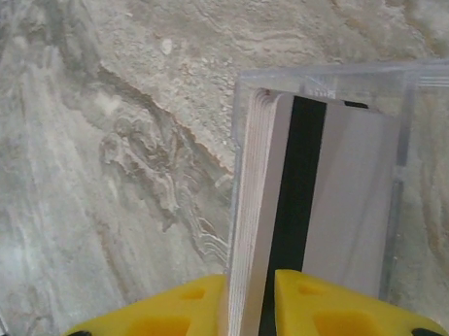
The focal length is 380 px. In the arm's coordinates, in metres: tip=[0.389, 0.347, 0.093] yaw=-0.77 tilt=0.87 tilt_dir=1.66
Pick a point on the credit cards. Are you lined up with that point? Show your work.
Credit cards: at (256, 194)
Going straight down, the gripper lands at: (256, 287)
Offset right in the image ≈ -0.002 m
Offset up in the image ≈ 0.023 m
Image right, in the arm's axes = (cos(yaw), sin(yaw)) = (cos(-0.77), sin(-0.77)) = (0.718, -0.696)
Image up, in the arm's axes = (-sin(yaw), cos(yaw)) = (0.696, 0.718)
Move = offset right · image right + offset up · image up = -0.002 · (0.718, -0.696) + 0.023 · (0.696, 0.718) = (0.015, 0.018) m
Goal = tip + move = (0.389, 0.347) + (0.015, 0.018) = (0.404, 0.365) m
Distance to move = √(0.015² + 0.018²) = 0.023 m
Lined up (within 0.02 m)? 0.023 ≥ 0.02, so no
